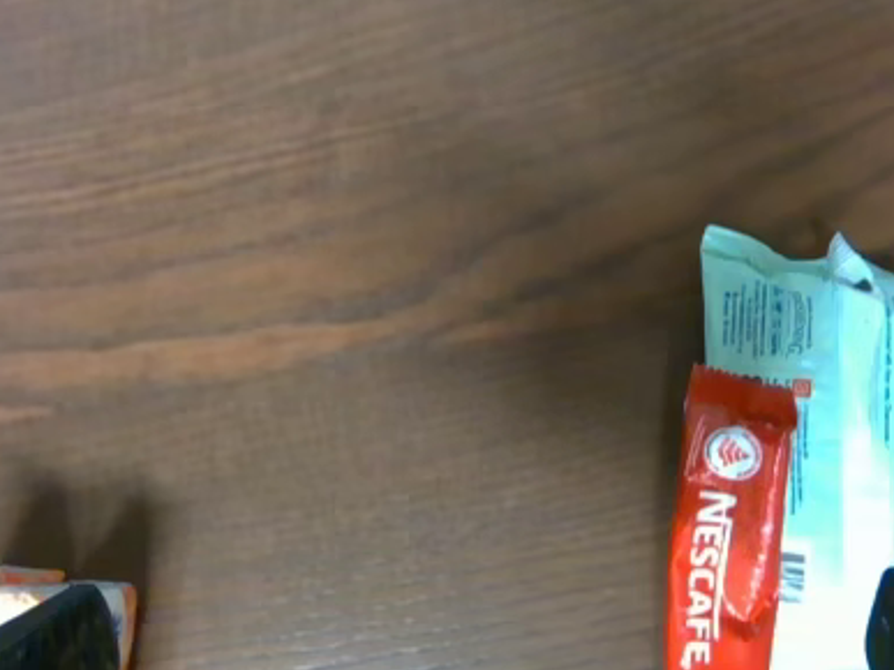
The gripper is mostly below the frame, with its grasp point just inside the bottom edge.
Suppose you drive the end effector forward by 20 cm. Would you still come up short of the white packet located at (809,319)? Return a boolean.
False

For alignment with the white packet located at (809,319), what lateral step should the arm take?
Right by 3.8 in.

